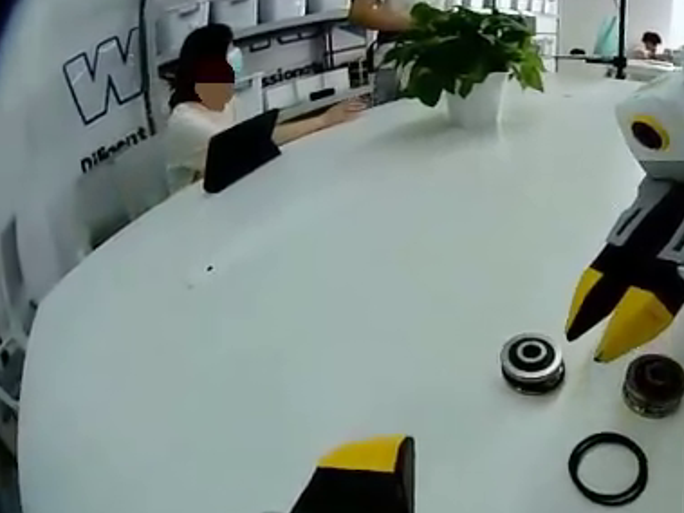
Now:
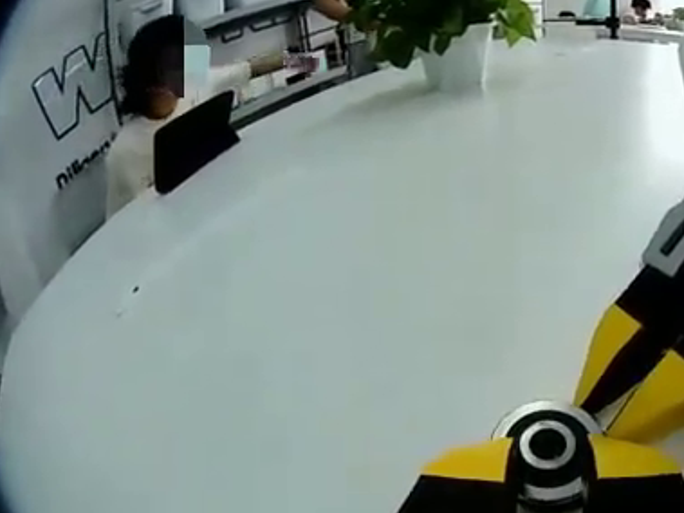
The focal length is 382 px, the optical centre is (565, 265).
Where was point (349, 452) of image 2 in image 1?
[410, 360]
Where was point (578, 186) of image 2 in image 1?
[565, 215]
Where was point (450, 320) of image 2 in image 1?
[475, 292]
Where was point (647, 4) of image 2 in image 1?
[657, 39]
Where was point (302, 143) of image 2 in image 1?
[345, 163]
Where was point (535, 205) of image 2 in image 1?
[533, 226]
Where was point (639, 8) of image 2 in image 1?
[650, 43]
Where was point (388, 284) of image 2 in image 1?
[434, 271]
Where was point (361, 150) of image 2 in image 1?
[401, 176]
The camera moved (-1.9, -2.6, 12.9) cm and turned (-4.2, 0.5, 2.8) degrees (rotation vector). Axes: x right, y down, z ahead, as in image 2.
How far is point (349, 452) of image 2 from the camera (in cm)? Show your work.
In image 1: (410, 360)
Lens distortion: too large to triangulate
Depth ≈ 13.3 cm
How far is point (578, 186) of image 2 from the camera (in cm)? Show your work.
In image 1: (565, 215)
Lens distortion: small
Without the rotation = (565, 215) rotated by (4.2, -0.5, -2.8) degrees = (558, 186)
Parallax in x = 558 - 578 = -20 px
Pixels from centre = 558 - 565 = -7 px
Depth = (focal length * move right - pixels from centre * move ahead) / parallax = (382 * (-1.9) - (-7) * 12.9) / (-20) = (-725.8 - (-90.3)) / (-20) = -635.5 / (-20) = 31.8 cm
